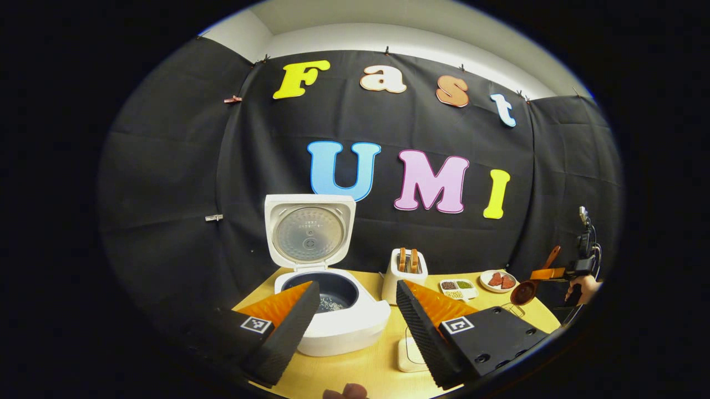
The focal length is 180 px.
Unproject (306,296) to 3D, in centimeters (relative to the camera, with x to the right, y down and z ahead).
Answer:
(-3.7, 7.9, 11.0)

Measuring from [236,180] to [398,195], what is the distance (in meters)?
0.821

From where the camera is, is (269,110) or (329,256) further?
(269,110)

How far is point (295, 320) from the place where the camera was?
7.9 cm

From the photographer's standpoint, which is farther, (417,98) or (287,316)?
(417,98)

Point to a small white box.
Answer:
(410, 355)

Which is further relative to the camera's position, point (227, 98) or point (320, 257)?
point (227, 98)

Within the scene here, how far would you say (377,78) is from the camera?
26.96 inches

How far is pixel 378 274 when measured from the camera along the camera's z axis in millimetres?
781

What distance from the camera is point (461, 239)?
0.754 meters

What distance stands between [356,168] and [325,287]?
55.2 centimetres

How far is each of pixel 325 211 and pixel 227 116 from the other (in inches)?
35.15

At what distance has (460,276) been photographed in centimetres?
67.7

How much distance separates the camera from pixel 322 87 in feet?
2.281

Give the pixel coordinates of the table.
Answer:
[365, 366]

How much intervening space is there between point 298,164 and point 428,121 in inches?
25.82

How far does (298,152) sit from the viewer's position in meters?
0.749

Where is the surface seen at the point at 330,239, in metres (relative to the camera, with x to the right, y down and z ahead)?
(-0.078, 0.123, 0.501)

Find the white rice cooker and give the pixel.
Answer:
(332, 315)

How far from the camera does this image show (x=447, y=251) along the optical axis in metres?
0.770

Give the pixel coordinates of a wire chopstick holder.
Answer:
(517,308)
